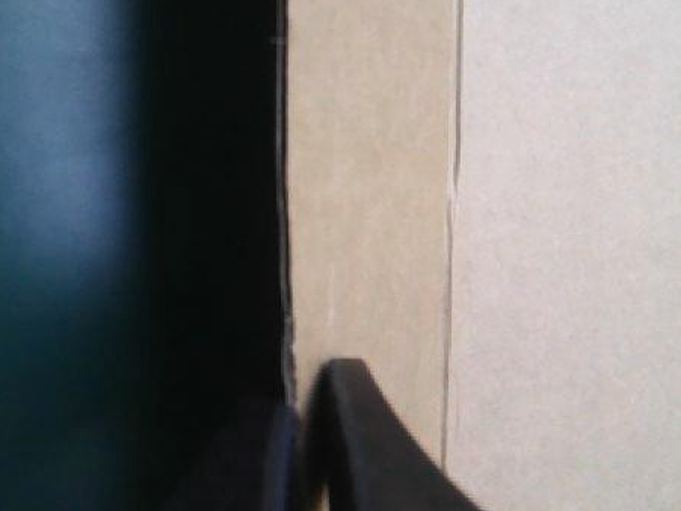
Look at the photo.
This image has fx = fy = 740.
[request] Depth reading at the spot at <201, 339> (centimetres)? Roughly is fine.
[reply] Approximately 16 centimetres.
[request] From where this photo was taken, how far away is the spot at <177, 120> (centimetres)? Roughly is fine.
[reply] Roughly 15 centimetres from the viewpoint.
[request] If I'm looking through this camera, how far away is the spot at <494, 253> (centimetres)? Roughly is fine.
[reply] Its depth is about 19 centimetres.
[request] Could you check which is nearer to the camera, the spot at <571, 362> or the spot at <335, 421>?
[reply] The spot at <335, 421> is closer.
